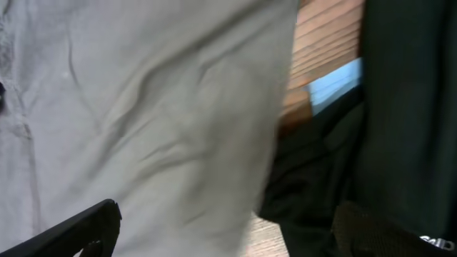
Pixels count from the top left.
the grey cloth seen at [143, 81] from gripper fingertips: 165 mm
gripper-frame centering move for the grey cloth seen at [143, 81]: left 78 mm, then up 21 mm
